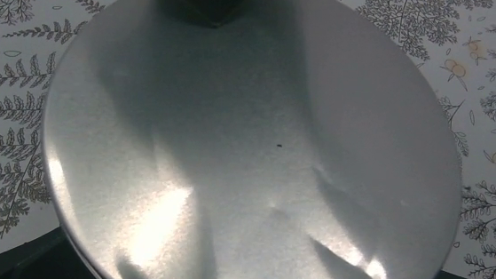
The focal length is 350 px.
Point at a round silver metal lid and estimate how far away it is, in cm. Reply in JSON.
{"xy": [254, 172], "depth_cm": 6.4}
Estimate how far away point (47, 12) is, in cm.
19.6
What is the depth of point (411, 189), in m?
0.07
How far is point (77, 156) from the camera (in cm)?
6.1
